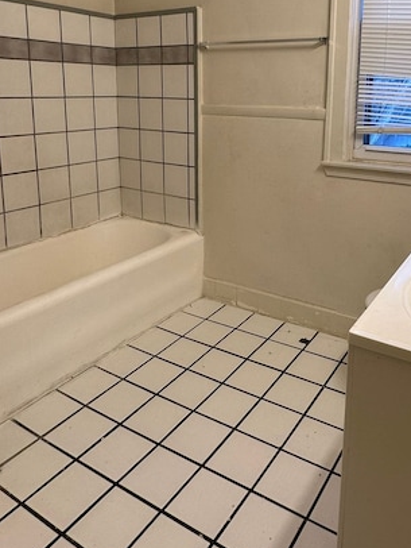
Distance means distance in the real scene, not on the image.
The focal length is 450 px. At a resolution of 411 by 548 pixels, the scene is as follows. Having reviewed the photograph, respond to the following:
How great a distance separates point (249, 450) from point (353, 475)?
81cm

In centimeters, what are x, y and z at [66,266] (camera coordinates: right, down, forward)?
(-77, -8, 273)

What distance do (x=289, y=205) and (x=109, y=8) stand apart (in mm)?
1626

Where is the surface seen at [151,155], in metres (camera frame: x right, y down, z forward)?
(-0.32, -0.73, 2.70)

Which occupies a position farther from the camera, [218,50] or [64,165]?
[64,165]

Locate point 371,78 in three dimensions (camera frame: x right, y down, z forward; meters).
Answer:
(0.74, -0.87, 1.80)

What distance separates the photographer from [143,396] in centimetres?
203

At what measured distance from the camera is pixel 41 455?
5.91 ft

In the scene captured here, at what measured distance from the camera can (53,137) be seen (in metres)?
2.49

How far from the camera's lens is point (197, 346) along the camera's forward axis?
2.34m

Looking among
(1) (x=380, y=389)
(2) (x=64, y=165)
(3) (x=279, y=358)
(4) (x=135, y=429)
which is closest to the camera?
(1) (x=380, y=389)

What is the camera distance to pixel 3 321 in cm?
187

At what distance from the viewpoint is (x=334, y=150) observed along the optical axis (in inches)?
78.3

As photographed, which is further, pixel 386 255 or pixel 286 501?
pixel 386 255

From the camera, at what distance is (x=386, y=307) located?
3.03ft

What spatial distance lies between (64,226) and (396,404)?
2.24 metres

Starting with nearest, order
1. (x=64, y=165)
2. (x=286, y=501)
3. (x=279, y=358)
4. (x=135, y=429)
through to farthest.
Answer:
(x=286, y=501)
(x=135, y=429)
(x=279, y=358)
(x=64, y=165)

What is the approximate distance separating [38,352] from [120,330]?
0.42 m

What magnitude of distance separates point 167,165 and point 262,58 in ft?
2.86

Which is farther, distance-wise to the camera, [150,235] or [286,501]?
[150,235]

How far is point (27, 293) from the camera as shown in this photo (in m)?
2.59

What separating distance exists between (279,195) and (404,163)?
26.0 inches

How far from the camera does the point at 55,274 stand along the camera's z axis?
2.69 metres
